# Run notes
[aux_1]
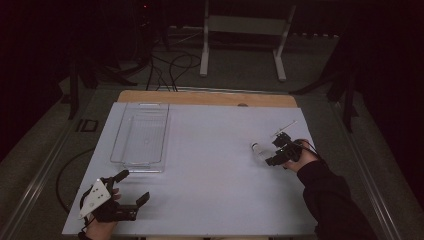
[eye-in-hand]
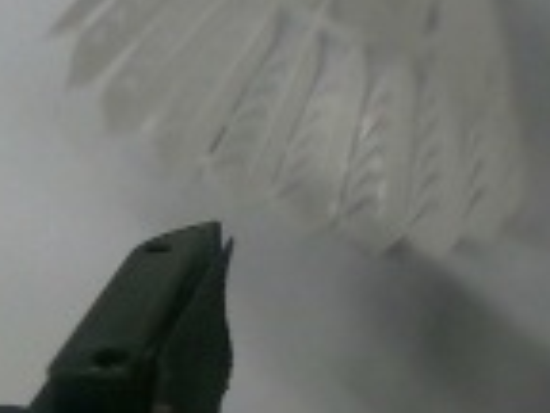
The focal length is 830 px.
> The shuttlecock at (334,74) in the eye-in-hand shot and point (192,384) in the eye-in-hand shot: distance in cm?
~7.4 centimetres
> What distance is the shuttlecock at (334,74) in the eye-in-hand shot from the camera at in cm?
~14.0 centimetres
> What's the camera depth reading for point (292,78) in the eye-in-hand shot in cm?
~14.1 centimetres
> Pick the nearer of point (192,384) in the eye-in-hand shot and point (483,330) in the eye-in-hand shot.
Point (192,384) in the eye-in-hand shot
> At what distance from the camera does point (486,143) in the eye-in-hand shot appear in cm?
~13.5 centimetres
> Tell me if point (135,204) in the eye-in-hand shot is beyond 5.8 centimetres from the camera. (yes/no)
Yes
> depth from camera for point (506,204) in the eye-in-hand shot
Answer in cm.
~13.5 centimetres
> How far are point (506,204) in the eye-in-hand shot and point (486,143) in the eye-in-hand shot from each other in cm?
~1.1 centimetres
